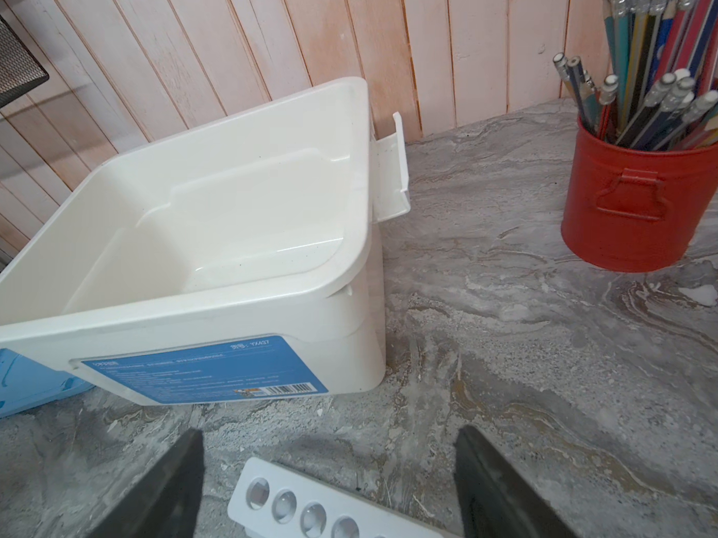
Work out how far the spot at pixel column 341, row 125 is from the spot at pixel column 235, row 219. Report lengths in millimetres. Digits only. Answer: 177
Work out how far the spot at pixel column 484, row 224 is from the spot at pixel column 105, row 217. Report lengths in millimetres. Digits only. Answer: 422
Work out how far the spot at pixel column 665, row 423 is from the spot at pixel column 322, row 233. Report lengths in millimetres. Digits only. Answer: 332
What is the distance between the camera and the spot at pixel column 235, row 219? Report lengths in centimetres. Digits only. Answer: 41.8
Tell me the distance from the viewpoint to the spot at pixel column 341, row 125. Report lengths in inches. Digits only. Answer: 13.2
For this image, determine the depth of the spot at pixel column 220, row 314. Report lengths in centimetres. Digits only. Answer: 18.3
